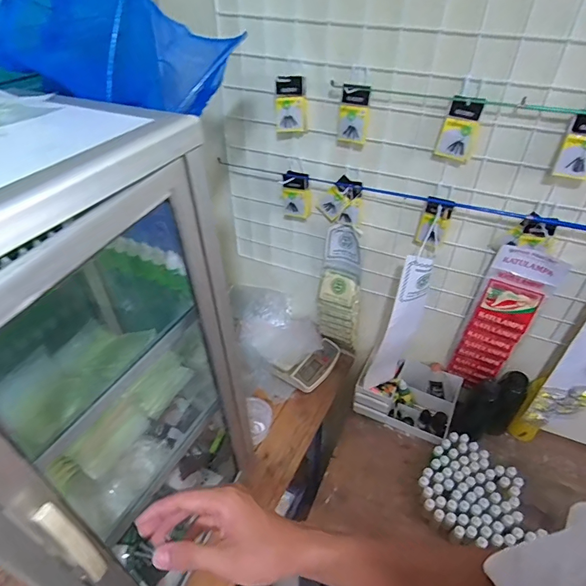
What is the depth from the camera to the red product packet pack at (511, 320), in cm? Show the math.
Edge pixels: (539, 251), (465, 382)
Physical size across the view ≈ 31.2 cm
Size in pixels = √((539 - 465)² + (382 - 251)²) = 150 px
Focal length ≈ 410 px
Depth = focal length × physical size / size in pixels = 410 × 31.2 / 150 = 85.3 cm
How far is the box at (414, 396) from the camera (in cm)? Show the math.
Edge pixels: (358, 378), (453, 413)
Physical size across the view ≈ 25.2 cm
Size in pixels = √((453 - 358)² + (413 - 378)²) = 101 px
Depth = focal length × physical size / size in pixels = 410 × 25.2 / 101 = 102.3 cm
